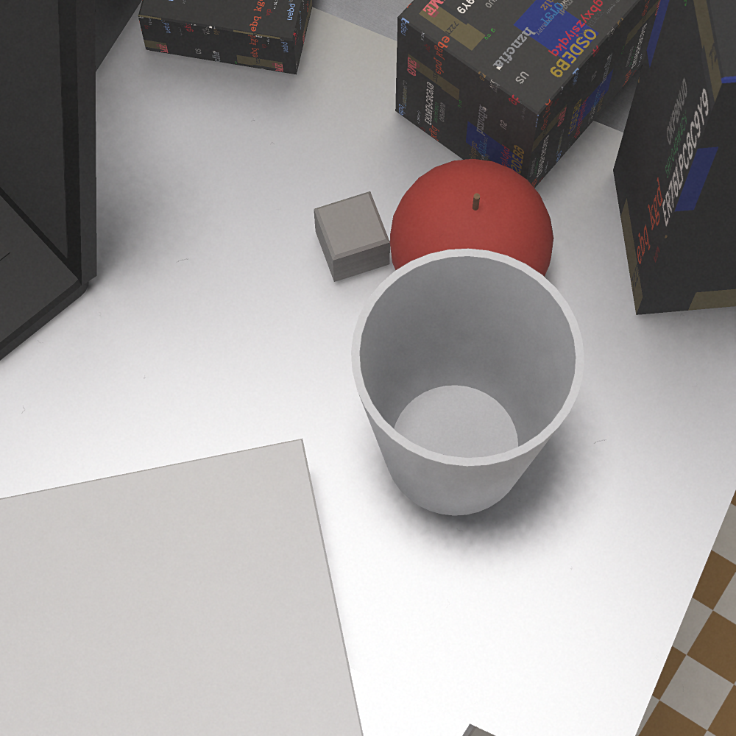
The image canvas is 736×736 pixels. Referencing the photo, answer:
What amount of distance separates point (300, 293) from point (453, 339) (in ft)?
0.281

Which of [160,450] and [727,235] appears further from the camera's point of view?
[160,450]

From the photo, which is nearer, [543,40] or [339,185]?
[543,40]

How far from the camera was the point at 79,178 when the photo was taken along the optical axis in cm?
66.0

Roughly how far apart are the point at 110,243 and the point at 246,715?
22.4 centimetres

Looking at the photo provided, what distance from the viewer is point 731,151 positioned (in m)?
0.600

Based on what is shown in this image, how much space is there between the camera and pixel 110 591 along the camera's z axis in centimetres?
65.0

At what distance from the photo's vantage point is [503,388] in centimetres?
70.4

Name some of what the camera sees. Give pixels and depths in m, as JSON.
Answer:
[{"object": "cup", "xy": [465, 374], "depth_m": 0.711}]

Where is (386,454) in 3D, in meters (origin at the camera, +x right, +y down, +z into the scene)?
(0.007, 0.033, 0.653)

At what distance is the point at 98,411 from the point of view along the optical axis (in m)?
0.720

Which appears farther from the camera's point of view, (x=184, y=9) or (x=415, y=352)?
(x=184, y=9)

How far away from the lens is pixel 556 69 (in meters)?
0.688

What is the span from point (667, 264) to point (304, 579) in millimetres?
190

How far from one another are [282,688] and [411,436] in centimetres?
12.7

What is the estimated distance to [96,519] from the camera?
0.660 meters

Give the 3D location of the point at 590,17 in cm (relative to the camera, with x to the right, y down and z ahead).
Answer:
(8.9, -14.1, 69.6)

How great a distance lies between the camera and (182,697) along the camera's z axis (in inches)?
25.05
